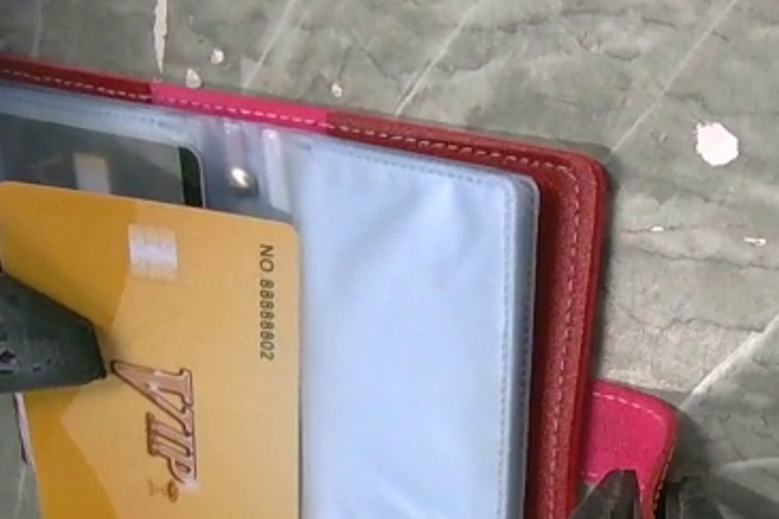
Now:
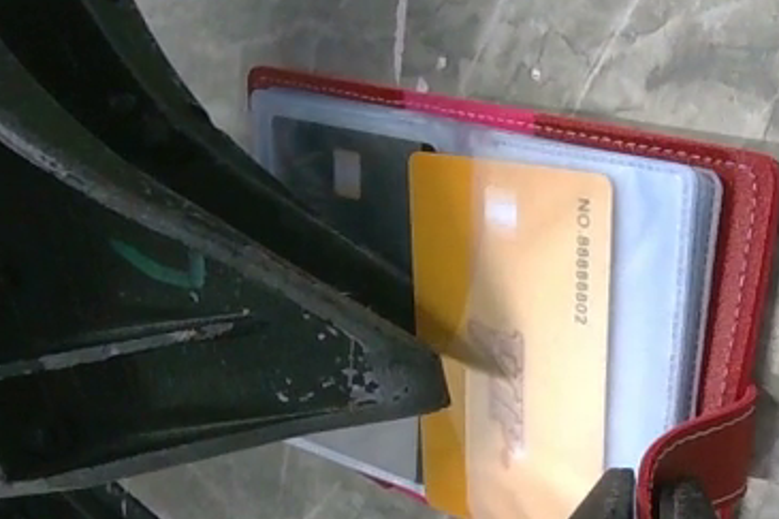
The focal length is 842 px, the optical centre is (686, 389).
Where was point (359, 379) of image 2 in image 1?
moved
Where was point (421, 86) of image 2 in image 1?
[191, 79]
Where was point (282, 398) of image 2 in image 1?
moved
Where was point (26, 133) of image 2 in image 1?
out of view
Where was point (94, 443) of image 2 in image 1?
moved
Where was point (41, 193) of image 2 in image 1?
out of view
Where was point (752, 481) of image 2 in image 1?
out of view
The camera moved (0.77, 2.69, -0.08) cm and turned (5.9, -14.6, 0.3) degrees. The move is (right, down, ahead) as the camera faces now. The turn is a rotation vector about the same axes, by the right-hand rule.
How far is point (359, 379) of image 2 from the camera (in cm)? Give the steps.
In image 1: it moved, so can't triangulate
Estimated depth ≈ 16.7 cm
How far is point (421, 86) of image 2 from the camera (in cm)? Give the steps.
In image 1: (191, 79)
Lens distortion: small
Without the rotation = (191, 79) rotated by (-5.9, 14.6, -0.3) degrees = (456, 202)
Disparity in y = 202 − 86 = 116 px
Pixels from centre = 202 − 389 = -187 px
Depth = (focal length × move down − pixels from centre × move ahead) ÷ disparity = (842 × 2.69 − (-187) × (-0.08)) ÷ 116 = (2264.98 − 14.96) ÷ 116 = 2250.02 ÷ 116 = 19.4 cm
